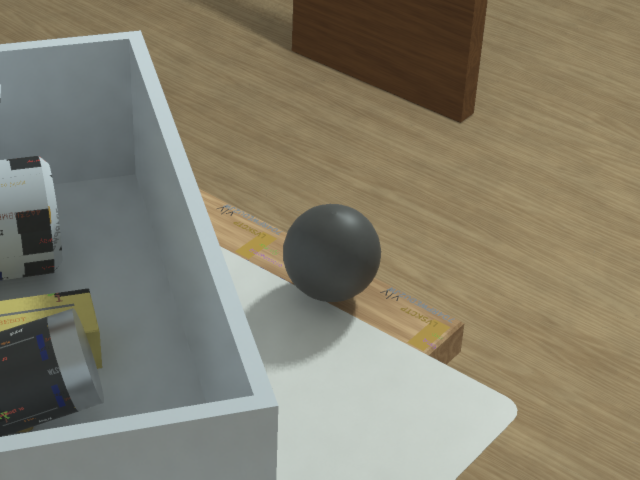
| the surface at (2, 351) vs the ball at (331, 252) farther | the ball at (331, 252) |
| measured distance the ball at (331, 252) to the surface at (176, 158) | 12 cm |
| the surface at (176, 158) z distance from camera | 88 cm |
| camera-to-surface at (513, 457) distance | 188 cm |
